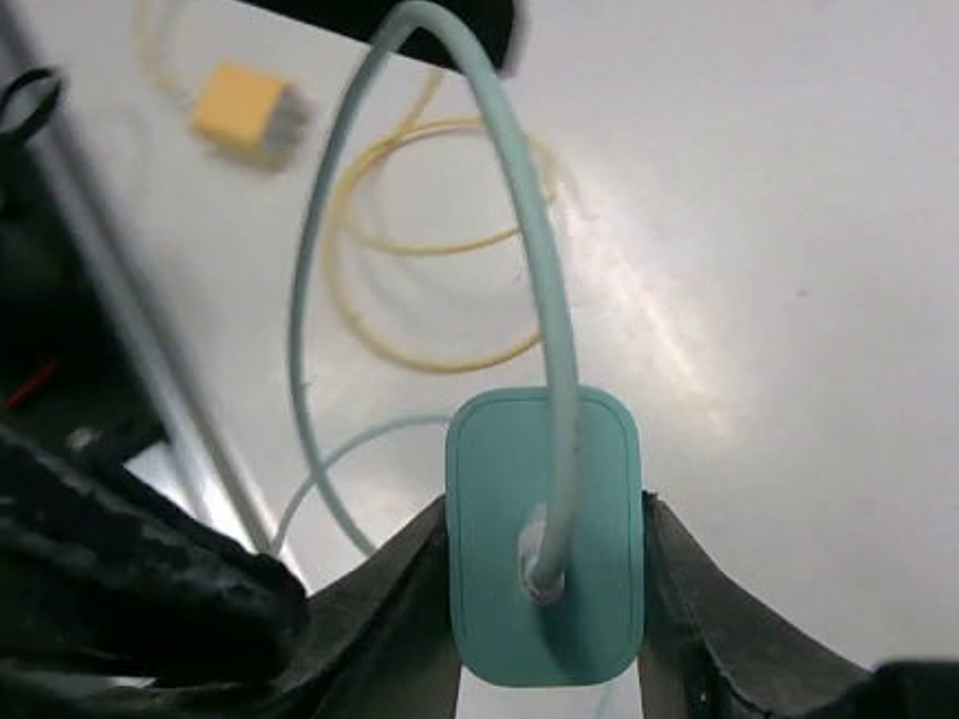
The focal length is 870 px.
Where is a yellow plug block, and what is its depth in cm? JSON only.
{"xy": [248, 113], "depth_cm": 44.0}
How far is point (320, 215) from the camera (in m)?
0.454
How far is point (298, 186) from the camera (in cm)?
46.2
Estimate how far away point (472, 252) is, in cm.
44.5
